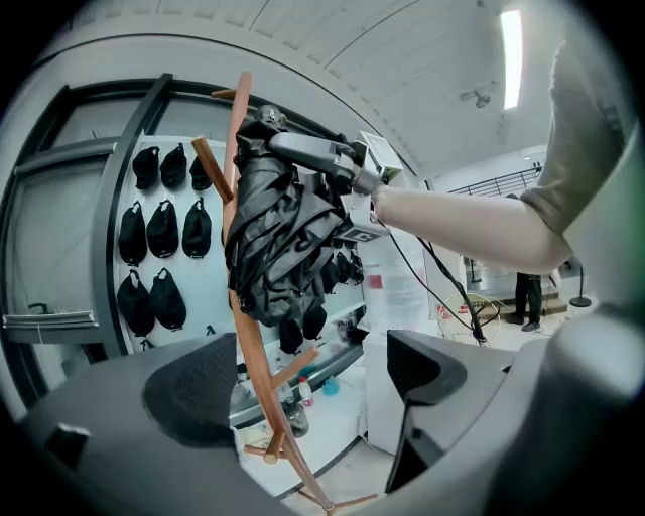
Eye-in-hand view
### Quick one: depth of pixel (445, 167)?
Approx. 2474 millimeters

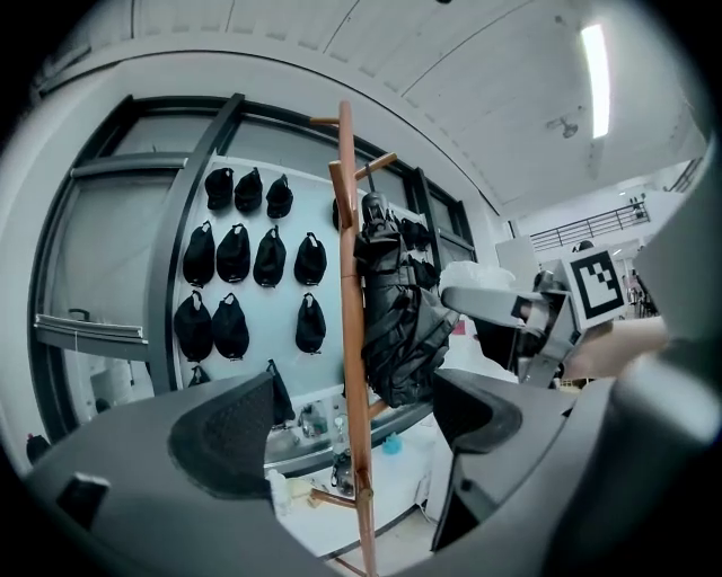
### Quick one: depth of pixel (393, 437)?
Approx. 771 millimeters

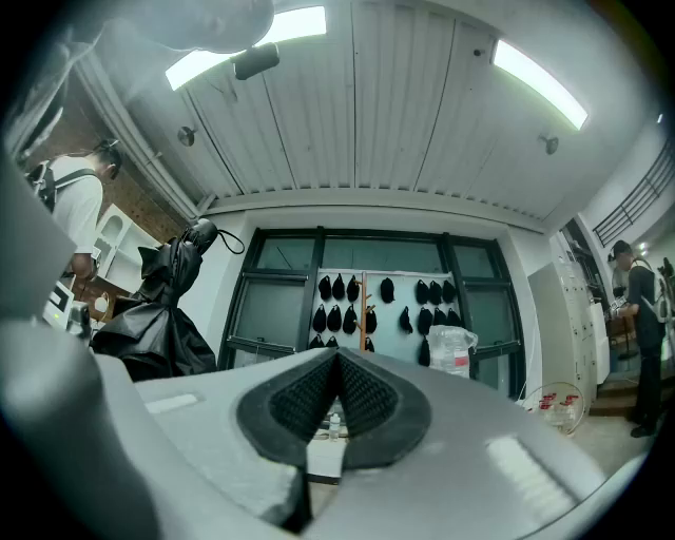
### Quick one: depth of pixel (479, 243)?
Approx. 1892 millimeters

